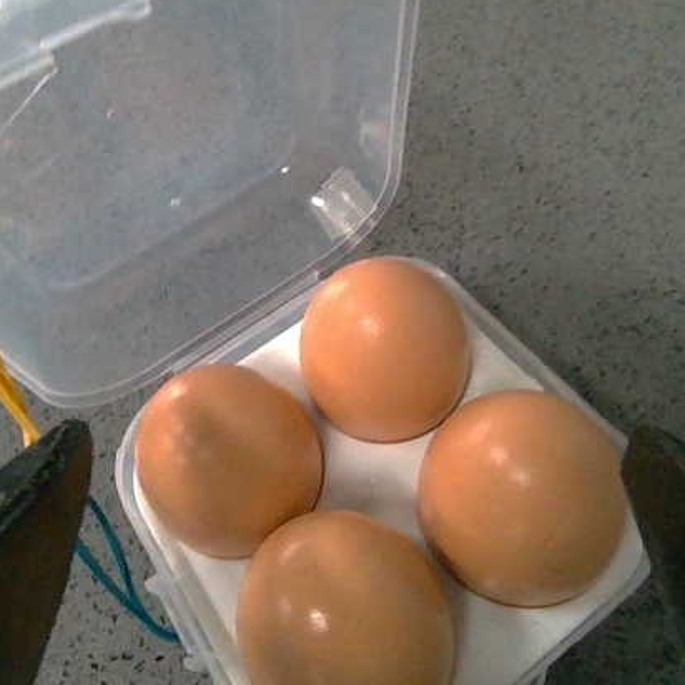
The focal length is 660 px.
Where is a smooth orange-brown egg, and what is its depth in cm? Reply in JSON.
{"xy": [230, 468], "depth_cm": 13.9}
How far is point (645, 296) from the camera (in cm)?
20.1
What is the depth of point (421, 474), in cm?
14.3
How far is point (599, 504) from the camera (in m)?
0.122
